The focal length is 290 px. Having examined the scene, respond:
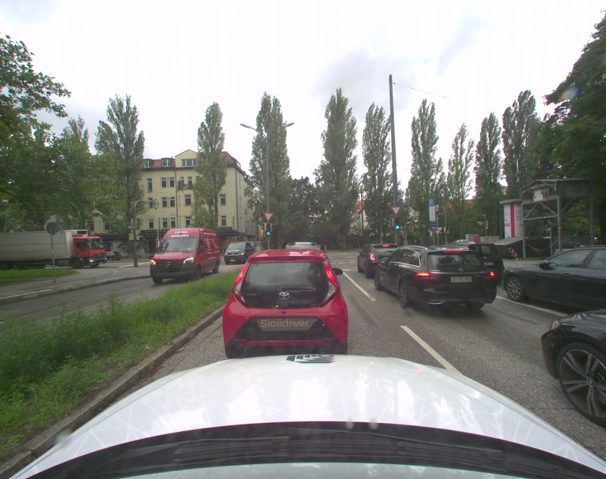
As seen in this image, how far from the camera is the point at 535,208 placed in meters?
16.7

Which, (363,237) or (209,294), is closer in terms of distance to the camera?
(209,294)

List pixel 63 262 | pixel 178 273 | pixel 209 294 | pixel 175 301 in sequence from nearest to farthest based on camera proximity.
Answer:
pixel 175 301 < pixel 209 294 < pixel 178 273 < pixel 63 262

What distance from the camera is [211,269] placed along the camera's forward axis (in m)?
15.9

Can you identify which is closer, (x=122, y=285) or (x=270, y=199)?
(x=122, y=285)

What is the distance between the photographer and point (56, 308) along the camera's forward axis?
8316 millimetres

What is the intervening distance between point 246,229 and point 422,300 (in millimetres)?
68585

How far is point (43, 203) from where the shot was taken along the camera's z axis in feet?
57.7

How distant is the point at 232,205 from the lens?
60.2 m

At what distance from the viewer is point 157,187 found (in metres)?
61.0

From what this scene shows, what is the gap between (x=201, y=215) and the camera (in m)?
50.1

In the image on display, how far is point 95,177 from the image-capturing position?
1477cm

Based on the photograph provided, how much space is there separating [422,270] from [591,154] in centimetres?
1722

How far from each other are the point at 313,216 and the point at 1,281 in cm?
6560

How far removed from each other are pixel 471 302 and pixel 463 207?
2394 inches

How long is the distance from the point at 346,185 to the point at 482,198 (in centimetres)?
3248

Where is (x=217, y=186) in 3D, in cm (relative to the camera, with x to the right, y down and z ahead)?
(-1559, -939, 5358)

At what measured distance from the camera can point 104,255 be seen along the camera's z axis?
1156 inches

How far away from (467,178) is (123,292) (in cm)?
6362

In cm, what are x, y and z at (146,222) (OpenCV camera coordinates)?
(-3246, -339, 6114)

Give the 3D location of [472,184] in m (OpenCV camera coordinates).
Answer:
(34.06, -10.83, 58.24)

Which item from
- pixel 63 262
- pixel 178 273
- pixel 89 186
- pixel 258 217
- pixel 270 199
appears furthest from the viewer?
pixel 258 217
